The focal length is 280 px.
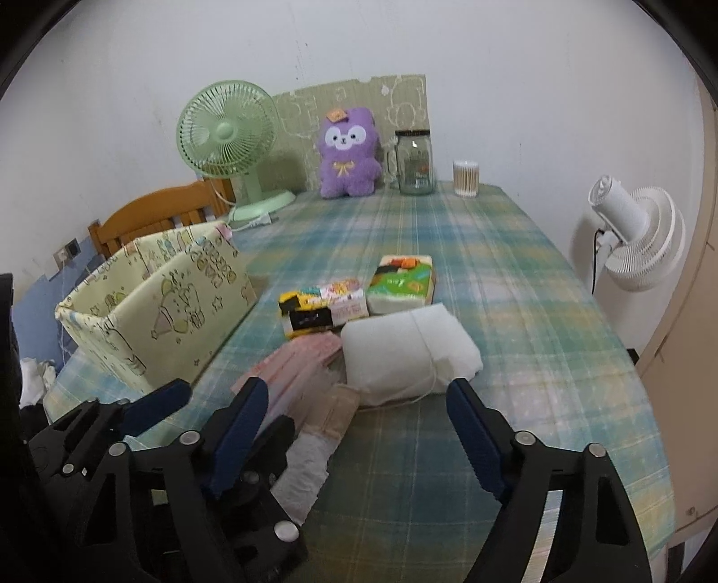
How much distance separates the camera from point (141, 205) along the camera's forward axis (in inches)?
29.08

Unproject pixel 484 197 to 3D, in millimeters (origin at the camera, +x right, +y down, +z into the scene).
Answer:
(262, -227, 492)

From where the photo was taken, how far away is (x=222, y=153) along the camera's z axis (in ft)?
1.429

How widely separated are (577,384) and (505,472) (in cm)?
15.7

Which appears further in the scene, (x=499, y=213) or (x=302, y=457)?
(x=499, y=213)

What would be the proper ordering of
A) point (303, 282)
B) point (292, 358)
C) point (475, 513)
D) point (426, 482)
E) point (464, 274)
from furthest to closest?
point (303, 282) > point (464, 274) > point (292, 358) > point (426, 482) > point (475, 513)

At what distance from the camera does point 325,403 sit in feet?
0.513

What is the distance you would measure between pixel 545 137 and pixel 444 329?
65.0 cm

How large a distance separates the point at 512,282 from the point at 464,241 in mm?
107

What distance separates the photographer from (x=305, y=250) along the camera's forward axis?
377 mm

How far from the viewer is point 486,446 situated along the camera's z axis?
6.9 cm

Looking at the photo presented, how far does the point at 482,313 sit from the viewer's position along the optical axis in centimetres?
23.0

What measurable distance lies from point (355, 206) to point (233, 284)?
33.9 centimetres

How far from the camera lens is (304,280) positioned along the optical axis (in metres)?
0.313

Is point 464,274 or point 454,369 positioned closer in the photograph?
point 454,369

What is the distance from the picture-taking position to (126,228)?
2.665 ft

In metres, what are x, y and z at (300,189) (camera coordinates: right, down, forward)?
(-0.151, -0.320, 0.680)

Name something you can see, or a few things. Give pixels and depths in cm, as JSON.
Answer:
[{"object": "purple plush", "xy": [348, 157], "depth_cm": 51.8}, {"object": "beige packet", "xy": [334, 411], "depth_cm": 15.0}]
